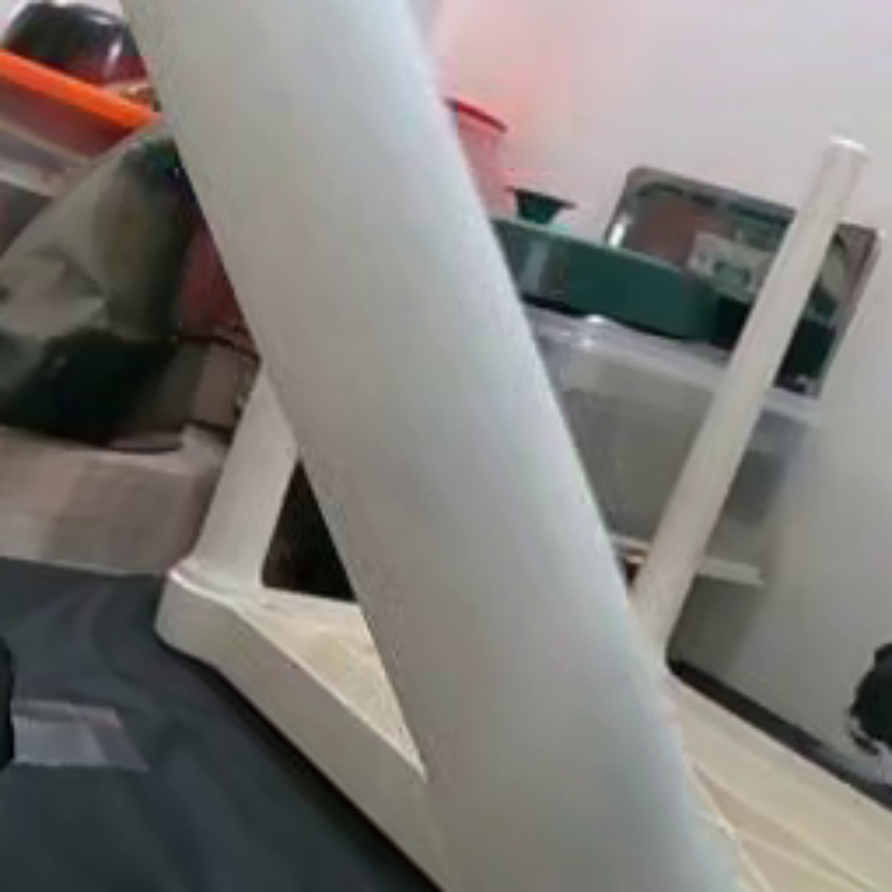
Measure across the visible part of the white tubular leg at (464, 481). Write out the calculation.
Actual size ≈ 3.3 cm
Edge pixels: (336, 530), (568, 442)
Size in the image = √((568 - 336)² + (530 - 442)²) = 248 px
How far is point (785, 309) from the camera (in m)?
0.970
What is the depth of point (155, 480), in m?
1.239
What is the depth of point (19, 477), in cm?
117.1
